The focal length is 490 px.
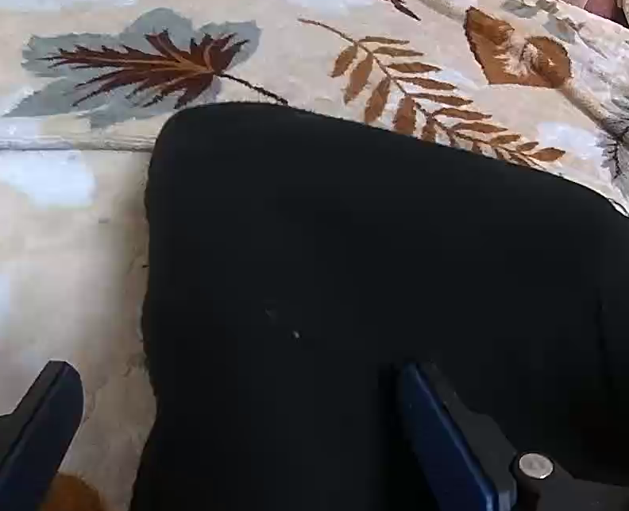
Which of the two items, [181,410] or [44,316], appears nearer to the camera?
[181,410]

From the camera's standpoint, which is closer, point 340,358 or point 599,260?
point 340,358

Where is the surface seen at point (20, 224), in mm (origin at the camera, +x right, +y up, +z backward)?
(-114, 11, -166)

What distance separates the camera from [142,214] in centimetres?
18.6

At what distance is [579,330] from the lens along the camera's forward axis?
0.441ft

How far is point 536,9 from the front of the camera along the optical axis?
1.498 feet

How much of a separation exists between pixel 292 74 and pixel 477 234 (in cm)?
17.7

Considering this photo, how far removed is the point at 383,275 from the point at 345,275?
0.011 m

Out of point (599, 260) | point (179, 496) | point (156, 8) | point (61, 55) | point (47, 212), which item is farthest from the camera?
point (156, 8)

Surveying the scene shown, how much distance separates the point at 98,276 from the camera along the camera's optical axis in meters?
0.164

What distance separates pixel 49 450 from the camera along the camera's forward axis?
8.5 centimetres

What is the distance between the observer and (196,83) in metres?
0.248

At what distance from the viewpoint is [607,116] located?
13.70 inches

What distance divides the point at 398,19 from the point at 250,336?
0.334m

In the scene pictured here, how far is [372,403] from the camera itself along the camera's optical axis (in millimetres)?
109

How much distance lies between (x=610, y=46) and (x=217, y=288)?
0.598m

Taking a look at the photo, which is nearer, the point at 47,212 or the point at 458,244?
the point at 458,244

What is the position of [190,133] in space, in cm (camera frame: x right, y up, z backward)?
(-4.0, 4.0, -15.2)

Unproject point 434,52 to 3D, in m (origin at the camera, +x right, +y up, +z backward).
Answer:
(0.094, 0.150, -0.340)

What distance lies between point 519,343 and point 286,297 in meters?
0.069

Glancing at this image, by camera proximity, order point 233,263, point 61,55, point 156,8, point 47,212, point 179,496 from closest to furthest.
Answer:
1. point 179,496
2. point 233,263
3. point 47,212
4. point 61,55
5. point 156,8

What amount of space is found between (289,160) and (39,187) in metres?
0.111

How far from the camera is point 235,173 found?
139 millimetres
